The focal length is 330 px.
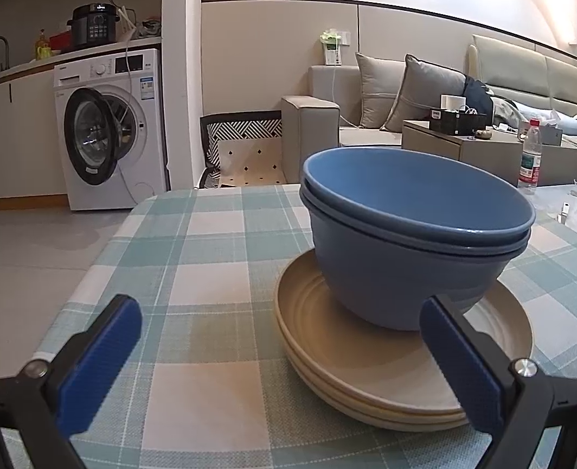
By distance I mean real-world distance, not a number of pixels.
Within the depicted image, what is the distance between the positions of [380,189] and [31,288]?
1292 millimetres

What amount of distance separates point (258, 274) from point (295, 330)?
12.5 cm

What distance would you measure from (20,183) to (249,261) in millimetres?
2072

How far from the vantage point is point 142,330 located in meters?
0.254

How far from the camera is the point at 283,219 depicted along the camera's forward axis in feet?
1.525

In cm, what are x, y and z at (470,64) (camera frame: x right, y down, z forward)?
(138.9, -123.5, 198.8)

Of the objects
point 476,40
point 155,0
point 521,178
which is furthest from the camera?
point 476,40

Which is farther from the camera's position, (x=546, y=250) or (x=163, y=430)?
(x=546, y=250)

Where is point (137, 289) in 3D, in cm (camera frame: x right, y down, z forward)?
(-15.0, 5.7, 30.6)

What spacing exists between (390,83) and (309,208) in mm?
1866

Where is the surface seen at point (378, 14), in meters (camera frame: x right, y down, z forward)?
(0.626, -1.467, 1.839)

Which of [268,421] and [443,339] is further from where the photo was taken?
[268,421]

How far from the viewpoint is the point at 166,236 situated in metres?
0.414

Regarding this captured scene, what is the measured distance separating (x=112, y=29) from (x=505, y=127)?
6.751 feet

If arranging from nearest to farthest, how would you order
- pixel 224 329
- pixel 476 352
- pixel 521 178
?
1. pixel 476 352
2. pixel 224 329
3. pixel 521 178

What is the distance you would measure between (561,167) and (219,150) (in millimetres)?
1944

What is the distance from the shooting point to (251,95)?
2002mm

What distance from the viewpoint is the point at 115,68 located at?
1.320 metres

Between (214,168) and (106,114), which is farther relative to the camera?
(214,168)

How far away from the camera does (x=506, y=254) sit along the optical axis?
0.153 m

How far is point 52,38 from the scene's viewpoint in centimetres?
149.8

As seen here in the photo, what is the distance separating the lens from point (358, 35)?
6.206 ft

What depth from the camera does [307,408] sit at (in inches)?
7.64
